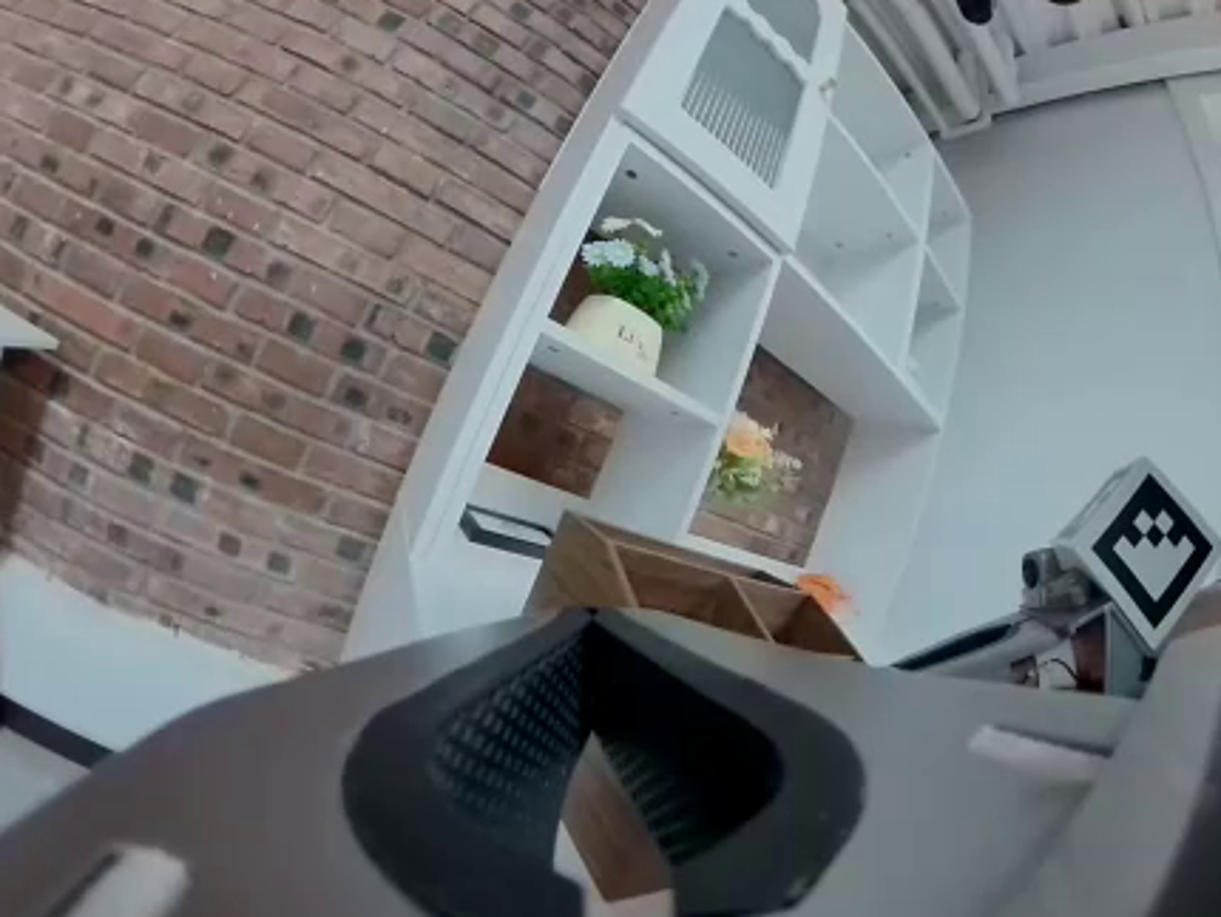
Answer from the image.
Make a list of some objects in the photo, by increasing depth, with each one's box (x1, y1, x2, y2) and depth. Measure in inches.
1. wooden box: [528, 514, 858, 900]; 8.3 in
2. white flower pot: [568, 295, 662, 375]; 19.5 in
3. orange flower bouquet: [710, 412, 801, 503]; 23.1 in

